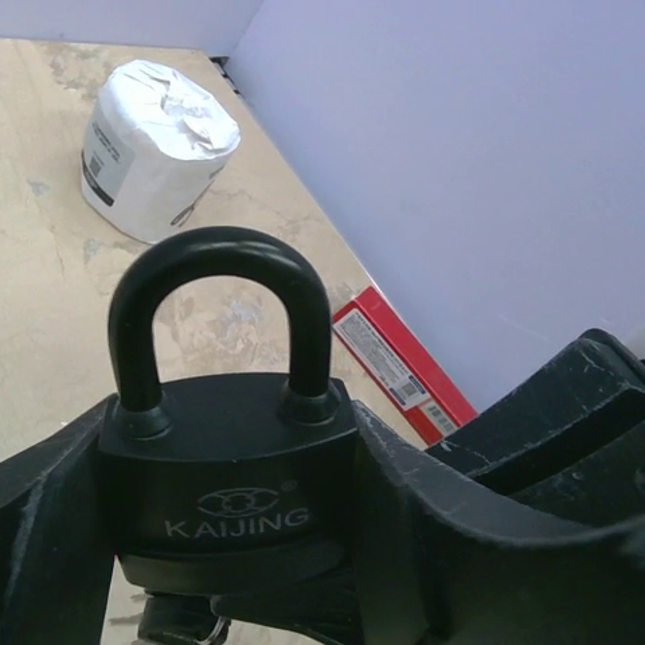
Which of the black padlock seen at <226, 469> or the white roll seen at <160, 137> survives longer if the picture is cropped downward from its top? The black padlock.
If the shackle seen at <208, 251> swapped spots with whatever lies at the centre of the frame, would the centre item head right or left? Left.
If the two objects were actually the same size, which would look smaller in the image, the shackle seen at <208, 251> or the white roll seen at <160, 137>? The white roll.
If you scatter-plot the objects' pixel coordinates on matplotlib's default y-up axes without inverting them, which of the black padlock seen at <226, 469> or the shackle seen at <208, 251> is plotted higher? The black padlock.
